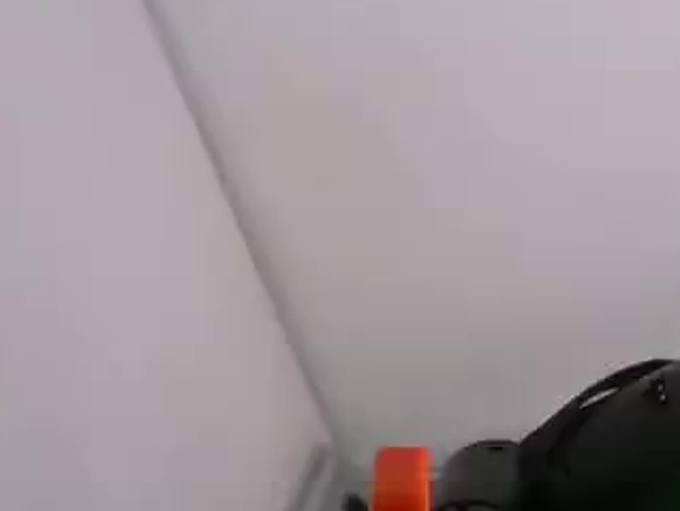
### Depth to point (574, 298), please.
Looks like 94 centimetres.

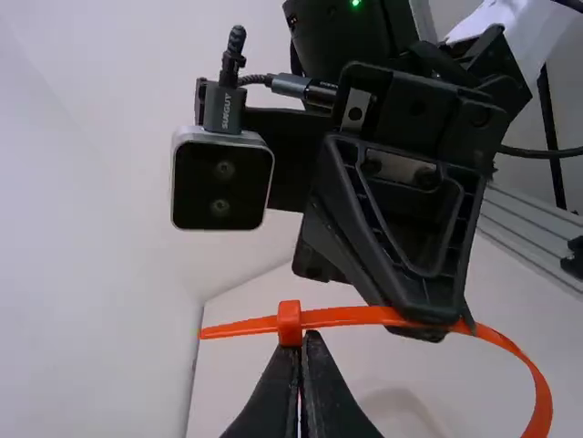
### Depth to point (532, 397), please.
Looks like 43 centimetres.

